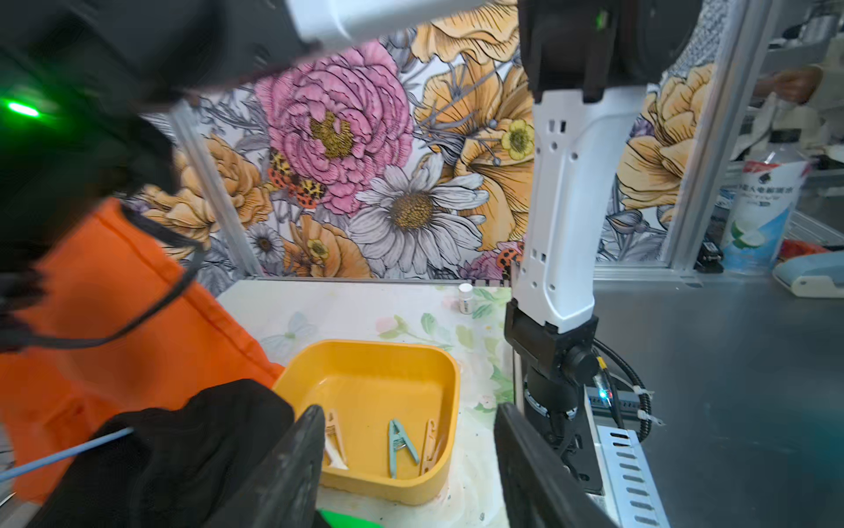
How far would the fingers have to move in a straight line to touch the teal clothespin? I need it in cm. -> 31.5 cm
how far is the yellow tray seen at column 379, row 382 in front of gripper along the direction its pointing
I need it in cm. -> 25.8 cm
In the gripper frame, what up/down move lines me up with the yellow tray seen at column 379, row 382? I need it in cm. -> 27.6 cm down
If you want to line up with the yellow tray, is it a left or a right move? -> left
